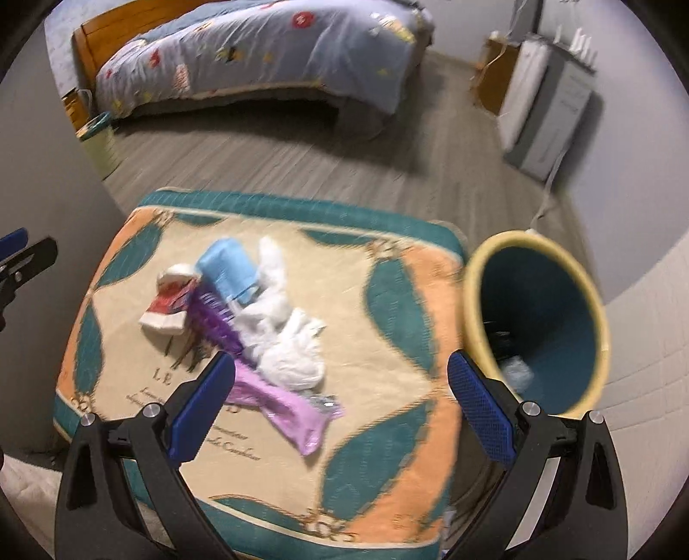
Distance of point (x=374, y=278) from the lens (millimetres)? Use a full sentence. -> Along the camera's viewing axis, point (x=374, y=278) is 283 millimetres out.
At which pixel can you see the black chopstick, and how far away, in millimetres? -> This photo doesn't show any black chopstick.
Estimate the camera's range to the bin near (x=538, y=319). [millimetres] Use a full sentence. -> Seen from the camera, the bin near (x=538, y=319) lies at a depth of 358 millimetres.
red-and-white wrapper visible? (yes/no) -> yes
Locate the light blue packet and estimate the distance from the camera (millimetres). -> (x=231, y=267), 270 millimetres
